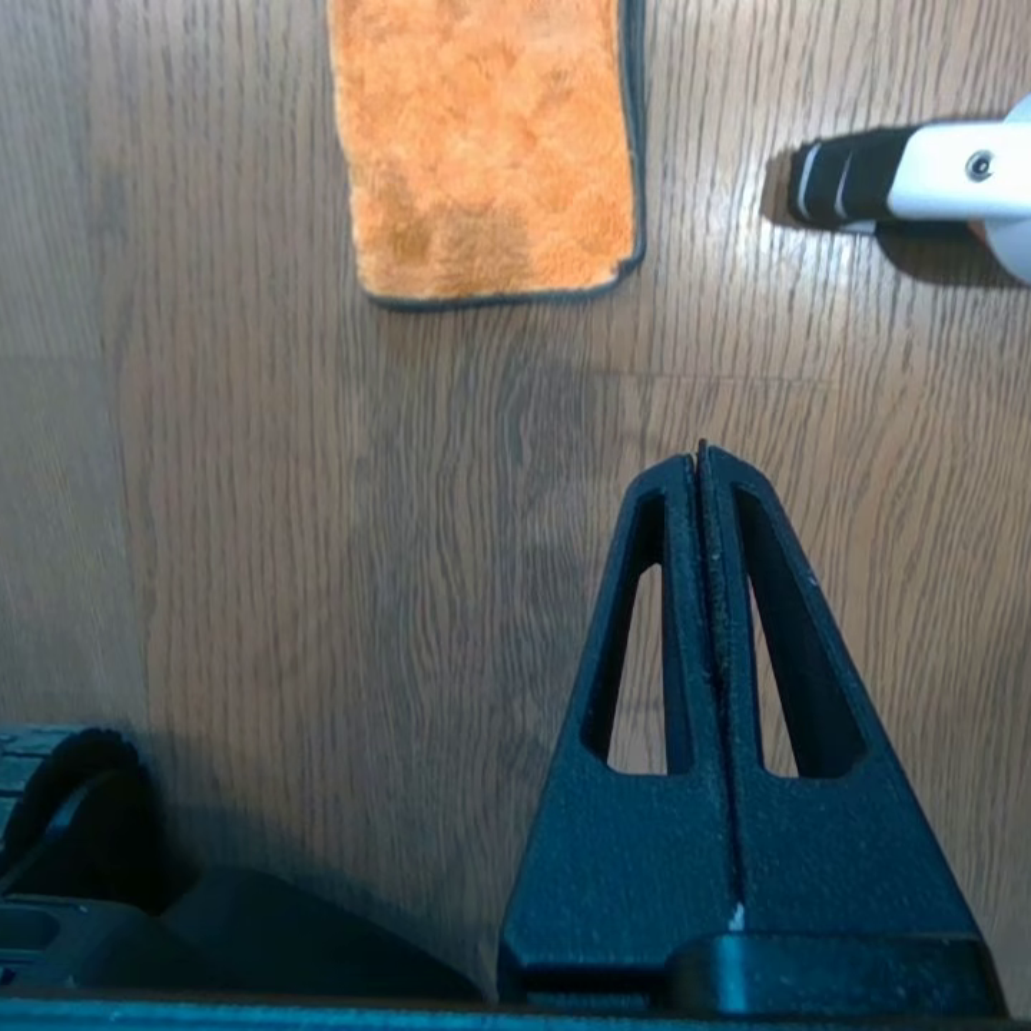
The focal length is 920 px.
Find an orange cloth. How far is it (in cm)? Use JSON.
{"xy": [481, 80], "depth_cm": 42.5}
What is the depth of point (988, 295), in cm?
45.0
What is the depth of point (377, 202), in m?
0.438
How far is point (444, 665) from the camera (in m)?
0.513
